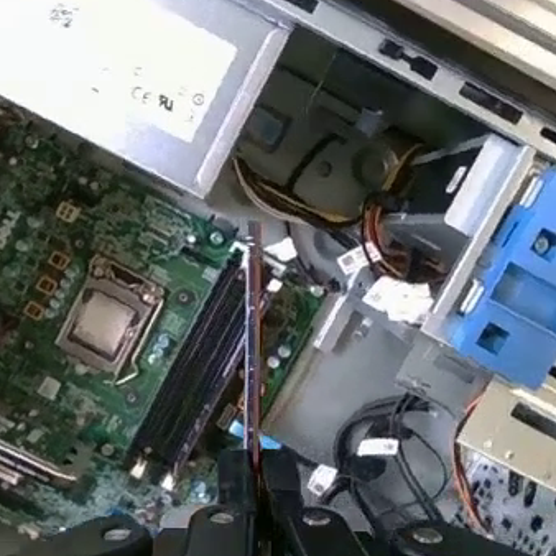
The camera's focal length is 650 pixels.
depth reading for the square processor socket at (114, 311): 417mm
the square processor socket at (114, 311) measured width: 49mm
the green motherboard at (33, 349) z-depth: 426mm
